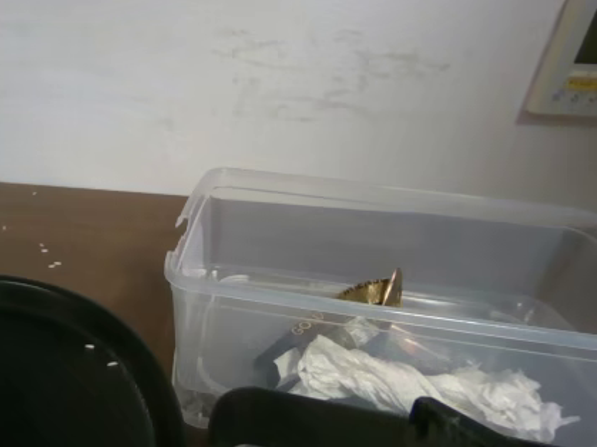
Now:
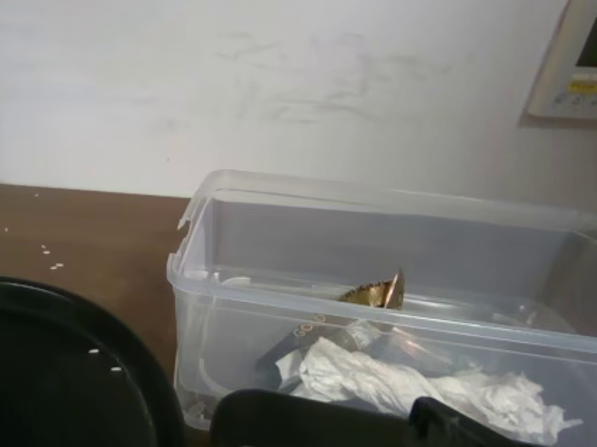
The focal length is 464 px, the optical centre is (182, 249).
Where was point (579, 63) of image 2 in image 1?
[577, 60]
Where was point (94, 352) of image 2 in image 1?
[89, 347]
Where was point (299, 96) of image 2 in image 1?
[297, 93]
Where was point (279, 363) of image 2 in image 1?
[278, 361]
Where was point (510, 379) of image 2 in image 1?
[508, 376]
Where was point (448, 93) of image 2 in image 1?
[445, 90]
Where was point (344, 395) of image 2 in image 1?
[342, 392]
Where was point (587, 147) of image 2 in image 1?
[584, 144]
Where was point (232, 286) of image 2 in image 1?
[231, 284]
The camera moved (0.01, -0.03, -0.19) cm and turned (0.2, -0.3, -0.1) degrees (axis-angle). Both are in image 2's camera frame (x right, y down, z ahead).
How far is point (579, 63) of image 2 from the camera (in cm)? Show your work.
In image 1: (577, 60)
Lens distortion: small
Without the rotation = (577, 60) rotated by (-0.2, 0.3, 0.1) degrees = (581, 62)
Shift in x = 581 - 579 = 2 px, too small to triangulate
Depth by eye ≈ 49.8 cm
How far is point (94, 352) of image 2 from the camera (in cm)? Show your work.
In image 1: (89, 347)
Lens distortion: small
Without the rotation = (89, 347) rotated by (-0.2, 0.3, 0.1) degrees = (91, 348)
Shift in y = 348 - 352 = -4 px, too small to triangulate
Depth by eye ≈ 35.7 cm
